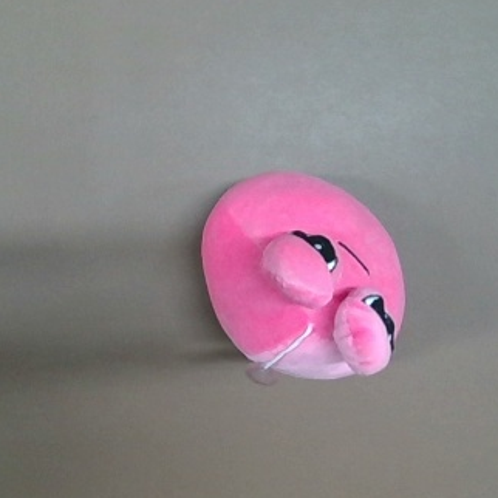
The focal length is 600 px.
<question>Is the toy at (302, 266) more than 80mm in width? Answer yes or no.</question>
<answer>yes</answer>
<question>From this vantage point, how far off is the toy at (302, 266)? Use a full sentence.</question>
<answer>The range from the camera to the toy at (302, 266) is 0.372m.</answer>
